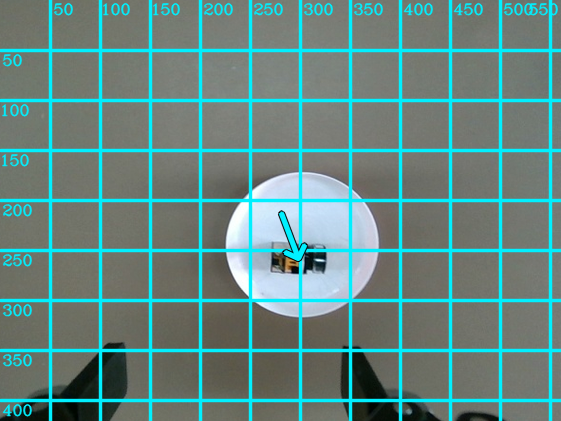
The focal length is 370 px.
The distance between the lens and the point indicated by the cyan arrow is 0.434 meters.
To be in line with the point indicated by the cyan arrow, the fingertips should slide 0.057 meters to the right.
